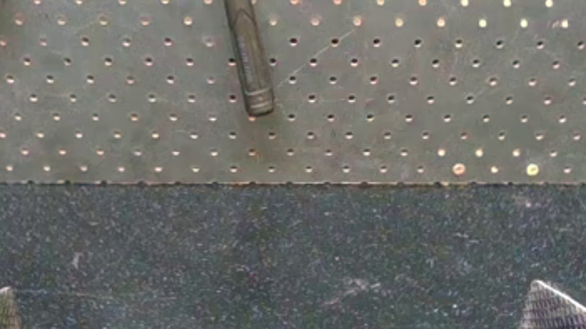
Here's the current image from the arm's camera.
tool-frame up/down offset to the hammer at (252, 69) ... Down: 5 centimetres
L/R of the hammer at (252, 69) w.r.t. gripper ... Left
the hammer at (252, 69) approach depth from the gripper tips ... 24 centimetres
